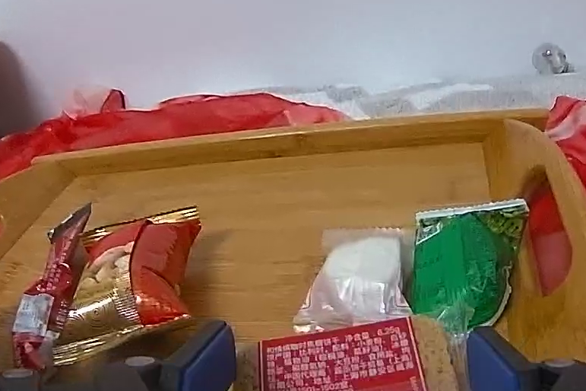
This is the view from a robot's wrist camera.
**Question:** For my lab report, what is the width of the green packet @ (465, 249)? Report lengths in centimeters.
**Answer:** 3.9 centimeters

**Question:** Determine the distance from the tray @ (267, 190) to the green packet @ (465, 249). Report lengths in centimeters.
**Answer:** 14.7 centimeters

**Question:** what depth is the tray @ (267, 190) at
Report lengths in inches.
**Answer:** 12.9 inches

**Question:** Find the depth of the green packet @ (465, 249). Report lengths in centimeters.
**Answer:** 21.4 centimeters

